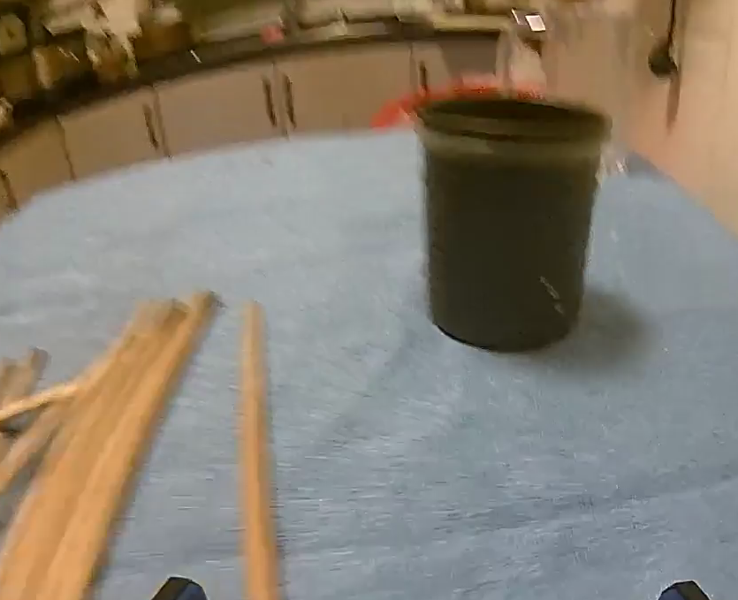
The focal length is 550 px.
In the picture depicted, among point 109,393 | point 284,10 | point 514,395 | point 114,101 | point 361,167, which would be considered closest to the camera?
point 514,395

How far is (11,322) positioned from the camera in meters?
0.32

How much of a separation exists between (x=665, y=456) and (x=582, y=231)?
98 mm

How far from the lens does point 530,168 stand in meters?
0.18

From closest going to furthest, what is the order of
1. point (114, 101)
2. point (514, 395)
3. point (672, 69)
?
point (514, 395) → point (672, 69) → point (114, 101)

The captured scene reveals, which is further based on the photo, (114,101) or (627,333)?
(114,101)

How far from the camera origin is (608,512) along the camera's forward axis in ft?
0.51

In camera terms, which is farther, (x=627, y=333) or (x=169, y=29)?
(x=169, y=29)

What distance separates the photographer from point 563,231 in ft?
0.67

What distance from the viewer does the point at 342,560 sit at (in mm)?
152

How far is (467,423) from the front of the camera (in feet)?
0.65

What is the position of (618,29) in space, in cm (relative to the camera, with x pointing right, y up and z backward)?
(19.1, 23.5, -37.6)

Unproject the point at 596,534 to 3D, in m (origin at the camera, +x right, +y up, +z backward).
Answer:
(0.072, -0.072, -0.149)

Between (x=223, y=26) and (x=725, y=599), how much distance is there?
7.453ft

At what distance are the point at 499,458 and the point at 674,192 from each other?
13.45 inches

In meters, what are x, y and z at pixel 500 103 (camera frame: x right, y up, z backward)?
(0.059, 0.096, -0.243)

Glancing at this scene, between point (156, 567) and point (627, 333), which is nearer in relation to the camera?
point (156, 567)

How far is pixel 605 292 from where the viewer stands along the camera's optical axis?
0.27 metres

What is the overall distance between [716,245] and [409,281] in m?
0.22

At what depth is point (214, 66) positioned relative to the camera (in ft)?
4.64

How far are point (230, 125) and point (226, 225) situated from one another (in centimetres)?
124.9

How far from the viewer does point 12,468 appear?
194 mm

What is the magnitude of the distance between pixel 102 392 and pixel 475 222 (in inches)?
7.10
